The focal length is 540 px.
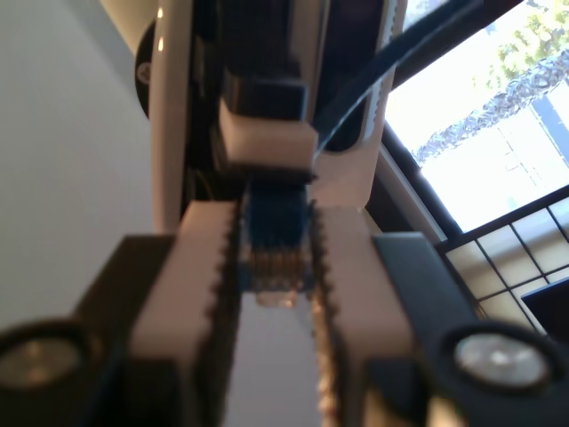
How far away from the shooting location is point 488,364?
6.7cm

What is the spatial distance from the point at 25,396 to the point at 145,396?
0.58 inches

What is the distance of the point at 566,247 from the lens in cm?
178.5

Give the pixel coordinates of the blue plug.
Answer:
(274,258)

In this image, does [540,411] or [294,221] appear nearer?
[540,411]

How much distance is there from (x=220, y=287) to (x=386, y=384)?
3.1 centimetres

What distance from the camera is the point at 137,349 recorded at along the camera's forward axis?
0.07 m

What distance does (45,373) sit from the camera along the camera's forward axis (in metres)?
0.07

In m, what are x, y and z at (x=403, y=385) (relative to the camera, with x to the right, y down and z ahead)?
(0.016, 0.022, 0.071)

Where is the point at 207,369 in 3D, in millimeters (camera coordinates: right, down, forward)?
(-11, 22, 77)

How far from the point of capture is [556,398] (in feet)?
0.20

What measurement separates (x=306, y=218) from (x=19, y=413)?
71mm

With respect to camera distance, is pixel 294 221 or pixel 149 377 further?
pixel 294 221

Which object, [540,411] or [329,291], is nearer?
[540,411]

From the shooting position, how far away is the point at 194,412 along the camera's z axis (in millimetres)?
72

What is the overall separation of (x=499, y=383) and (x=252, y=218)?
0.07 meters

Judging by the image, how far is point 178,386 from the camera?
7.2cm

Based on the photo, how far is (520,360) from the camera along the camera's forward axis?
0.222 feet
